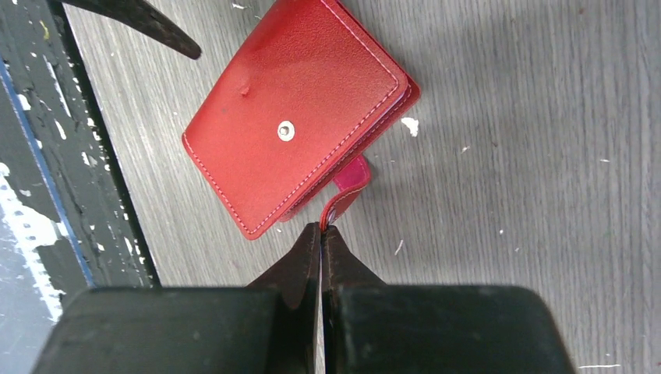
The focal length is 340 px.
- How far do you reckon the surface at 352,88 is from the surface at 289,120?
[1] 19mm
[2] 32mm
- [2]
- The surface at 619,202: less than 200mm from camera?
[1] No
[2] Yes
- [2]
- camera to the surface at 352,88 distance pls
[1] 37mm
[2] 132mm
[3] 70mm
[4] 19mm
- [2]
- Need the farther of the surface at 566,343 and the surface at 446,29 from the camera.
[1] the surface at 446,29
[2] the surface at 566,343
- [2]
